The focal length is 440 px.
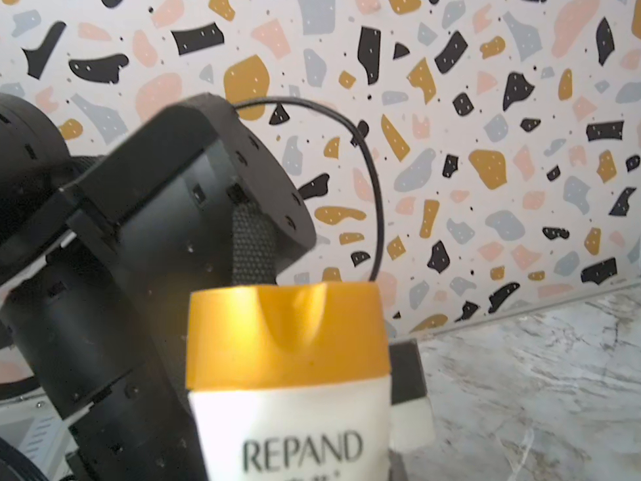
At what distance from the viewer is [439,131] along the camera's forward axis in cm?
55.8

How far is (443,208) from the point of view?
589 millimetres

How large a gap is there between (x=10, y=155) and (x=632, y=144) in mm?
698

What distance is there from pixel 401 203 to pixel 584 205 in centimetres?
26.1

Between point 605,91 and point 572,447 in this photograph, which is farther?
point 605,91

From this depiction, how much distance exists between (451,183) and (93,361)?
505 millimetres

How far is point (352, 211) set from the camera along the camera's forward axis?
0.57 meters

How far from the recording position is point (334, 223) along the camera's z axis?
570 mm

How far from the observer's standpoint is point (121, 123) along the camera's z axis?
49.0cm

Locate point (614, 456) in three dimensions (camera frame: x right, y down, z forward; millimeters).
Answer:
(239, 164, 367)

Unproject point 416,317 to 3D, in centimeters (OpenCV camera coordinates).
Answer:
(13.5, 10.1, 62.9)

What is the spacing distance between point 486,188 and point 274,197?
1.637 feet

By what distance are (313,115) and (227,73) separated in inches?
4.25

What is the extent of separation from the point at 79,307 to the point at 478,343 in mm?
460

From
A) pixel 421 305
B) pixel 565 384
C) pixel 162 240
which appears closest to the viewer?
pixel 162 240

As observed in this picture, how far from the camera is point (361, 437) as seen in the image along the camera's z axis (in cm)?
7.9

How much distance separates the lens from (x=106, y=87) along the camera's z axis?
1.562ft

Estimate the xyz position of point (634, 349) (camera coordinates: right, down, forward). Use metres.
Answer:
(0.328, 0.107, 0.472)

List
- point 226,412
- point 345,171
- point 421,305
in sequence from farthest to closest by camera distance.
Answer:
1. point 421,305
2. point 345,171
3. point 226,412

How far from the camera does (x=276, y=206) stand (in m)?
0.15

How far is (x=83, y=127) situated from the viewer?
1.583 ft

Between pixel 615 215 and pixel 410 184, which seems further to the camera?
pixel 615 215

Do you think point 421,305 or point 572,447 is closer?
point 572,447
